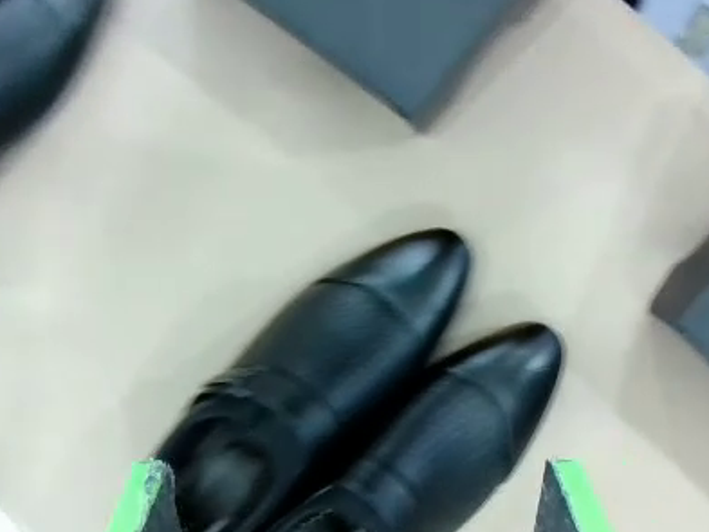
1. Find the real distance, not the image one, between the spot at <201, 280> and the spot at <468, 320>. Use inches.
6.9 inches
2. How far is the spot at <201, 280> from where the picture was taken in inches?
16.6 inches
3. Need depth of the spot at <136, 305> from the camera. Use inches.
16.5 inches
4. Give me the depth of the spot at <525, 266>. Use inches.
16.5 inches
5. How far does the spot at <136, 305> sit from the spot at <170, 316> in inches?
1.0 inches
